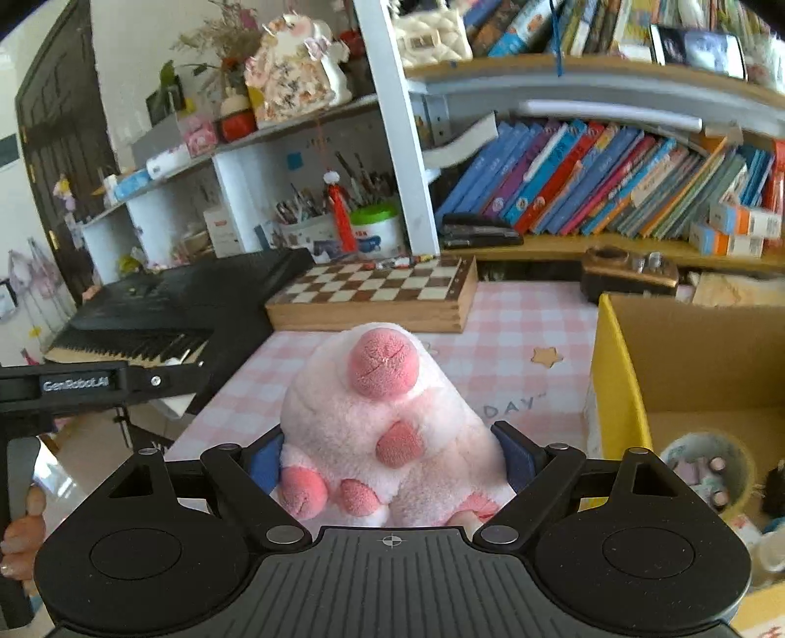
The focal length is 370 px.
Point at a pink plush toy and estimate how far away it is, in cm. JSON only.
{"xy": [378, 422], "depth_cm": 10.0}
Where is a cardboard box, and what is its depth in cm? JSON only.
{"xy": [687, 354], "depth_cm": 22.0}
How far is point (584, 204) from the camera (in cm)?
49.6
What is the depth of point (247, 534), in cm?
5.7
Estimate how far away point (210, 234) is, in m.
0.791
